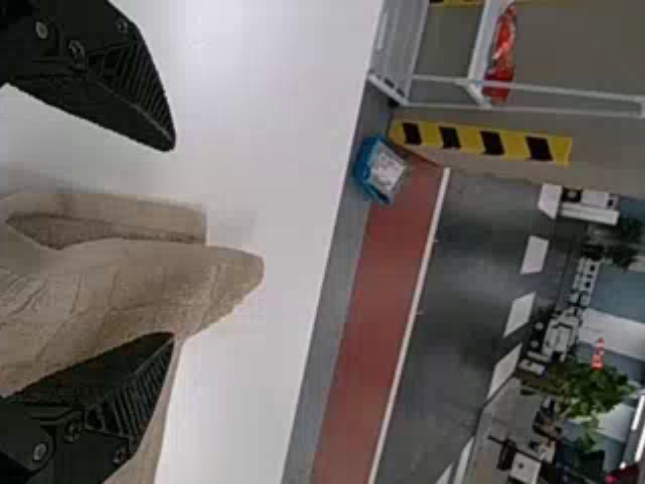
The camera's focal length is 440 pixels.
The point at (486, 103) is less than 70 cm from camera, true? No
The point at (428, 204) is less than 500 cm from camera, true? Yes
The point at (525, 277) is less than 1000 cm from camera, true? Yes
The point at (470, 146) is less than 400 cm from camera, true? Yes
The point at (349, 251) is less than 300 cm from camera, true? Yes
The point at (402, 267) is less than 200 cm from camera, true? No
